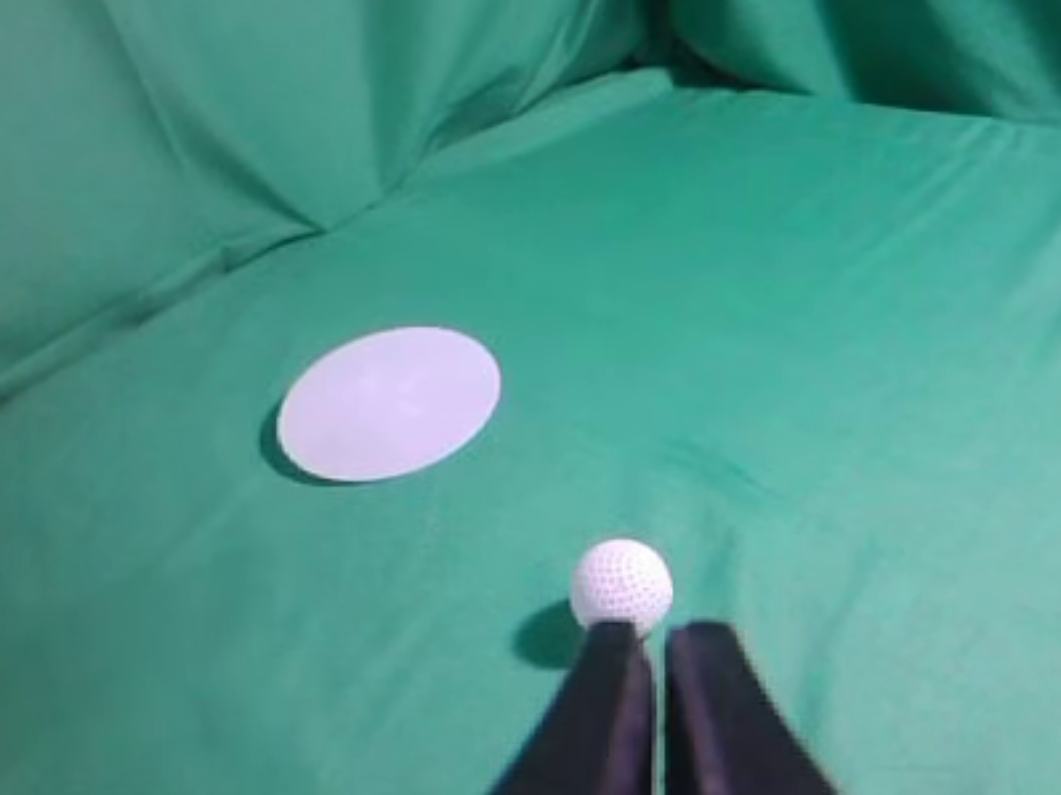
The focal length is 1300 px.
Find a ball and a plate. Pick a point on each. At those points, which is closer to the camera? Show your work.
Ball: pixel (620, 583), depth: about 48.5 cm
Plate: pixel (389, 402), depth: about 67.7 cm
Comparison: 48.5 < 67.7
Closer to the camera: ball
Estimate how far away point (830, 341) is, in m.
0.660
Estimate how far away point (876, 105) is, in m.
0.931
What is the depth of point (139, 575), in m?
0.611
